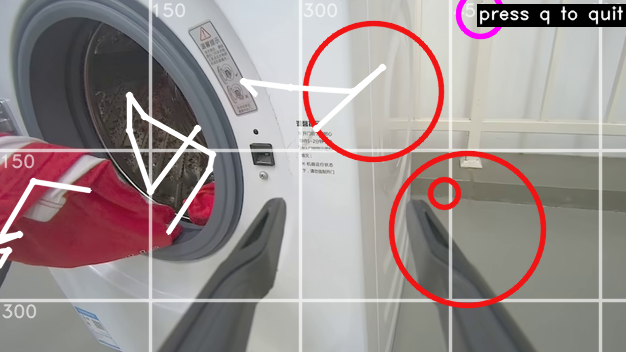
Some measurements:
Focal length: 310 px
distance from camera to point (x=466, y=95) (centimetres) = 111.5
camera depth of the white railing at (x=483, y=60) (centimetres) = 97.6
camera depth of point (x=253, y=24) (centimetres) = 22.6
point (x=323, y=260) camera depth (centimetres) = 30.2
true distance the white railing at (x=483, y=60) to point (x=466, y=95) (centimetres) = 16.2
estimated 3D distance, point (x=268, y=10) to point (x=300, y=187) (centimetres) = 14.0
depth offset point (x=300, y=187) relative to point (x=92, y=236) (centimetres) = -8.2
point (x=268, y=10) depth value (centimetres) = 21.7
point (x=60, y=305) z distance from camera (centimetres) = 81.9
